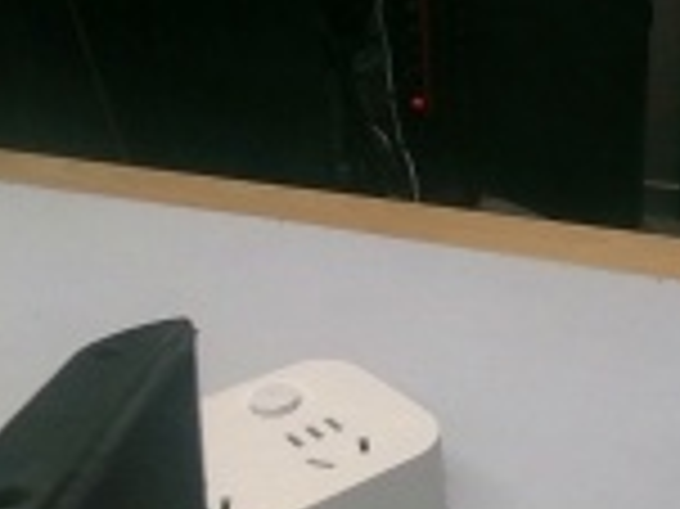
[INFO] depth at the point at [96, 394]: 0.08 m
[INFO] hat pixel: hat not found
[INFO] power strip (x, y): [299, 484]
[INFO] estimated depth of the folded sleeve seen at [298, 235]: folded sleeve not visible
